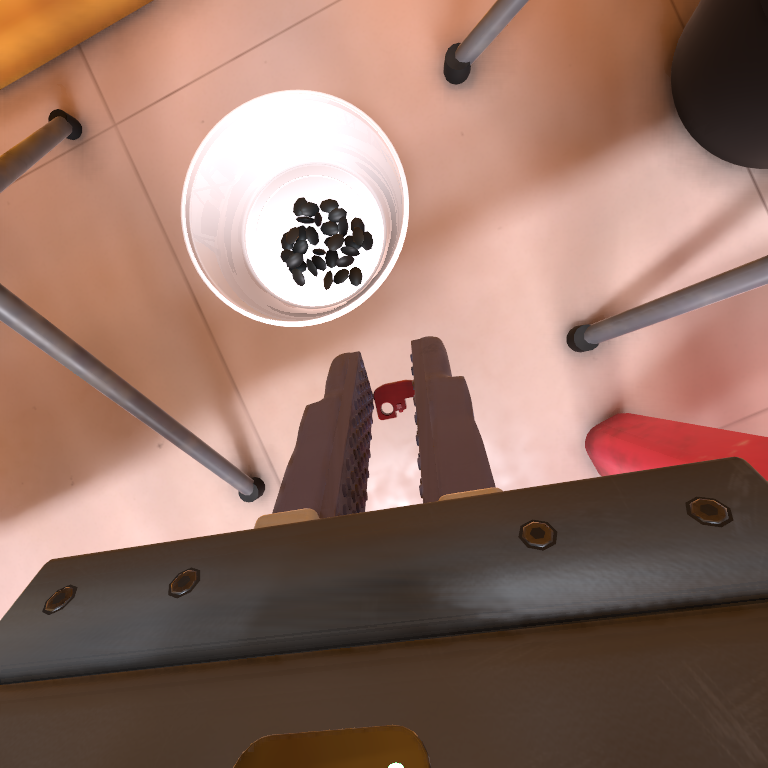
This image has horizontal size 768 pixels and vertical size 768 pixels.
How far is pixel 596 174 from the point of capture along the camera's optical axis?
47.3 cm

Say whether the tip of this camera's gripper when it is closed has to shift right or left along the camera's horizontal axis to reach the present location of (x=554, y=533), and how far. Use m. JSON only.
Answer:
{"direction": "right", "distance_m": 0.019}

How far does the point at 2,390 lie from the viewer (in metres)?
0.544

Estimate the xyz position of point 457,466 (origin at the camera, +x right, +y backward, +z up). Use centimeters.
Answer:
(1.5, -8.9, -1.7)

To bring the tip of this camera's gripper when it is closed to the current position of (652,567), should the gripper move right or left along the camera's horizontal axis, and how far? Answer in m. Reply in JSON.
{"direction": "right", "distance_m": 0.028}

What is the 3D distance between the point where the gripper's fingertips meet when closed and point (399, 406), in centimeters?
1.3

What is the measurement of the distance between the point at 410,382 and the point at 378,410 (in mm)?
15

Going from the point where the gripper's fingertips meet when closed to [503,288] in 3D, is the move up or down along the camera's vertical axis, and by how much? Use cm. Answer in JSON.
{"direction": "up", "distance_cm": 10.2}

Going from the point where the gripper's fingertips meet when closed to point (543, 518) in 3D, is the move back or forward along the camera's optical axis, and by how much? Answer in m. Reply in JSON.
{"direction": "back", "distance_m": 0.094}

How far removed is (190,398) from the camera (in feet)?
1.716

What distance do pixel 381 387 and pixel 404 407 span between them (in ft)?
0.036

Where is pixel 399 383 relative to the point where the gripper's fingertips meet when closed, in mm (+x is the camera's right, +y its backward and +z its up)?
(3, -1, -5)

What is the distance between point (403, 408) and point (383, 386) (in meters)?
0.011

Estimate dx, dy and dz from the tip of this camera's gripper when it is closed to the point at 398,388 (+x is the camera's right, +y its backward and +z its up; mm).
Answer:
(2, -1, -7)

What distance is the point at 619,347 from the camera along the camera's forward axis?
478 mm

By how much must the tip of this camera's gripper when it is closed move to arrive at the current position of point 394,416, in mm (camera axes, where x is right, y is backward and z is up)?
(1, -3, -17)

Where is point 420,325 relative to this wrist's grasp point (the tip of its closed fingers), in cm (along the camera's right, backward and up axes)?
(3.9, -34.3, 6.2)

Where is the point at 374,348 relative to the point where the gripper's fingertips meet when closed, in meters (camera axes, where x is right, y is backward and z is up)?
(-0.014, -0.349, 0.036)

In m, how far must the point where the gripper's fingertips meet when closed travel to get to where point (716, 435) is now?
0.337

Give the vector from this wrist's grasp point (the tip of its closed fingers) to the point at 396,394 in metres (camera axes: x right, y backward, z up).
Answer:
(0.002, -0.002, -0.009)
